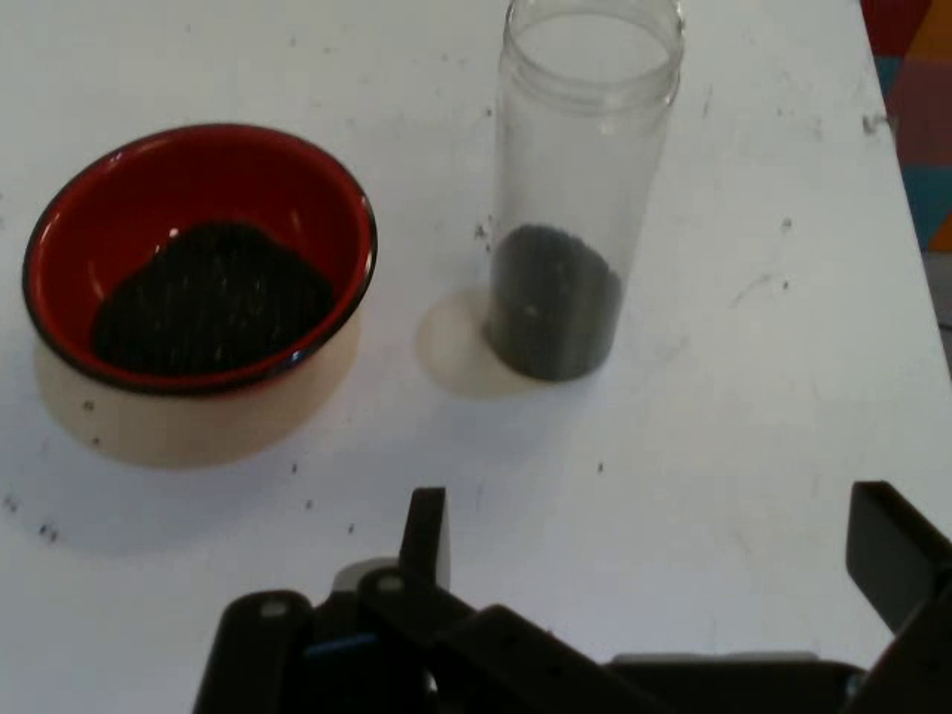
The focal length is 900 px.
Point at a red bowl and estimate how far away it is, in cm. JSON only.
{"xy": [173, 179], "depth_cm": 44.9}
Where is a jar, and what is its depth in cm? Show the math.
Location: (589, 67)
Edges: (495, 183), (647, 192)
Size in the image = √((647 − 495)² + (192 − 183)²) = 152 px
Physical size ≈ 5.8 cm
Depth = focal length × physical size ÷ size in the image = 900 × 5.8 ÷ 152 = 34.3 cm
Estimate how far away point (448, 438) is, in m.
0.43
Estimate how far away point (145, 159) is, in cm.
43.6
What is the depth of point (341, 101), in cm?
54.0
